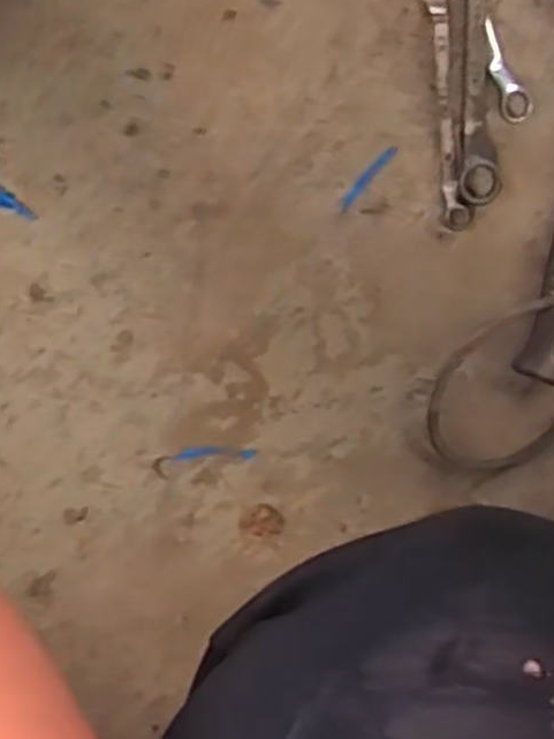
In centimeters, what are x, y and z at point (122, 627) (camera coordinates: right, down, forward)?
(-11.7, 19.9, 67.6)

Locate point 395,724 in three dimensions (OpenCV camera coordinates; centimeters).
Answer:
(2.9, 8.5, 20.6)

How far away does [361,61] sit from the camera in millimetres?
658

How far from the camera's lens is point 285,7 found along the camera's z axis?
654 millimetres

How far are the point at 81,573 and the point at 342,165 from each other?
36.4cm

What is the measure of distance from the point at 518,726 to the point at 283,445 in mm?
475

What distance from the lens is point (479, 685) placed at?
0.663 feet

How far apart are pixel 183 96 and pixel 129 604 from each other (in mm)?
386

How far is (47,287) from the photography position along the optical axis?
65.1cm

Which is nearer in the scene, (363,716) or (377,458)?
(363,716)

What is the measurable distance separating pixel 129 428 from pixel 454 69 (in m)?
0.36

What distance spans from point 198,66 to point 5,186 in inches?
6.55

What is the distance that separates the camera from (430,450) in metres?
0.66

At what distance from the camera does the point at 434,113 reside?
2.153 ft

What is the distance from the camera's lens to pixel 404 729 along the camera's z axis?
0.671 ft

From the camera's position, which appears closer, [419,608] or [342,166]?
[419,608]

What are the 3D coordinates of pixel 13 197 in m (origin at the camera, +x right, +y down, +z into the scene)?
(-0.189, -0.124, 0.645)

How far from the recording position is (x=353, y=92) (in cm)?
65.8

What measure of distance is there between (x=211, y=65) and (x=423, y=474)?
34.8 cm

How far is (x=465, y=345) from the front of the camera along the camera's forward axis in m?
0.64
